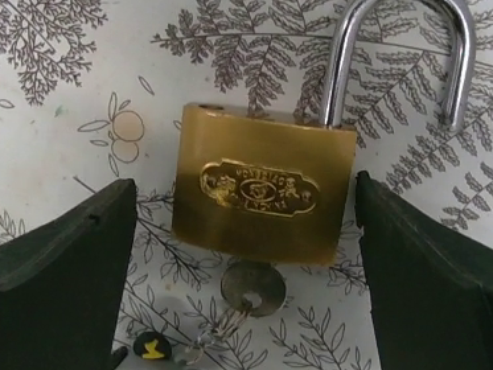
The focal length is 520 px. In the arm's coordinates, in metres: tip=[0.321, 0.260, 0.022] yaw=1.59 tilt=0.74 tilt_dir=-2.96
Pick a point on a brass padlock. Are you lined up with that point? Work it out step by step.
Brass padlock: pixel (263, 181)
Spot straight below the gripper: (245, 191)
Offset right in the image ≈ 0.006 m
Offset up in the image ≈ 0.005 m
Image right, in the arm's axes = (cos(yaw), sin(yaw)) = (cos(1.59), sin(1.59)) = (-0.019, 1.000)
Image up, in the arm's axes = (-sin(yaw), cos(yaw)) = (-1.000, -0.019)
Move = offset right × image right + offset up × image up = 0.006 × (-0.019, 1.000) + 0.005 × (-1.000, -0.019) = (-0.005, 0.006) m
Goal = tip + move = (0.321, 0.260) + (-0.005, 0.006) = (0.316, 0.266) m
Distance to move = √((-0.005)² + 0.006²) = 0.008 m
Lined up (within 0.02 m)? 0.008 < 0.02, so yes
